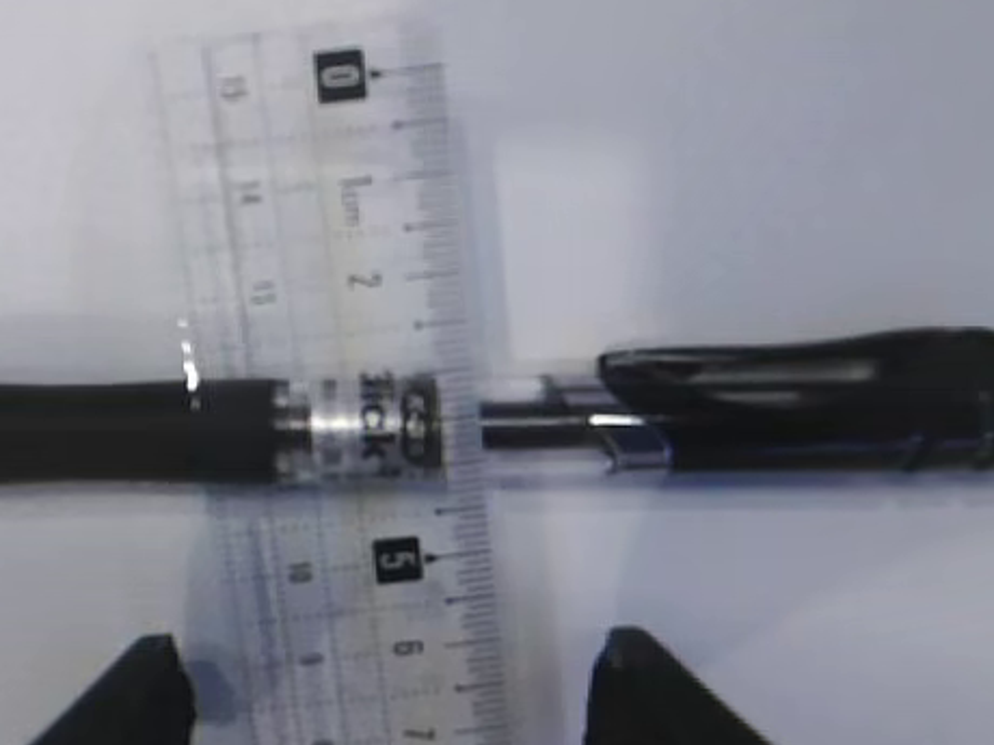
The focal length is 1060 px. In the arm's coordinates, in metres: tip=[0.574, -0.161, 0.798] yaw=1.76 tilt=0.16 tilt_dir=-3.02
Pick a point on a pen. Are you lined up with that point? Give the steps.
Pen: at (411, 422)
Spot straight below the gripper: (381, 662)
Gap right in the picture ~ 0.003 m
Gap up in the picture ~ 0.029 m
Picture right, in the arm's axes = (cos(yaw), sin(yaw)) = (cos(1.76), sin(1.76)) = (-0.188, 0.982)
Picture up, in the arm's axes = (-sin(yaw), cos(yaw)) = (-0.982, -0.188)
Move = gap right * picture right + gap up * picture up = 0.003 * (-0.188, 0.982) + 0.029 * (-0.982, -0.188) = (-0.029, -0.003) m
Target = tip + move = (0.574, -0.161) + (-0.029, -0.003) = (0.545, -0.164) m
Length of the move = sqrt((-0.029)**2 + (-0.003)**2) = 0.029 m
Lined up (within 0.02 m)? 0.029 >= 0.02, so no
